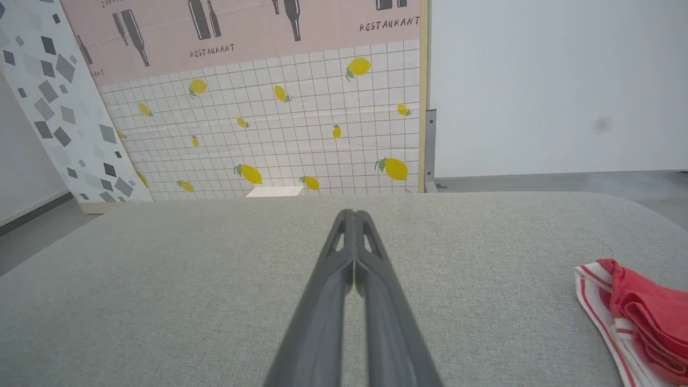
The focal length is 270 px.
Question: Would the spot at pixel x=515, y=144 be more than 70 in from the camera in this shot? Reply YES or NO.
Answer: NO

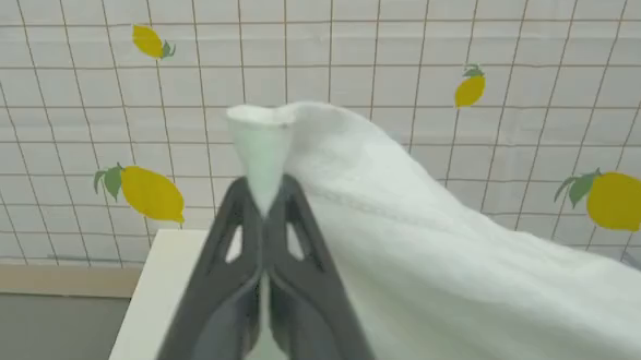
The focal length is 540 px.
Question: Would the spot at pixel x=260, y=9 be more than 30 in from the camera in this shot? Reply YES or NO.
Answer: NO

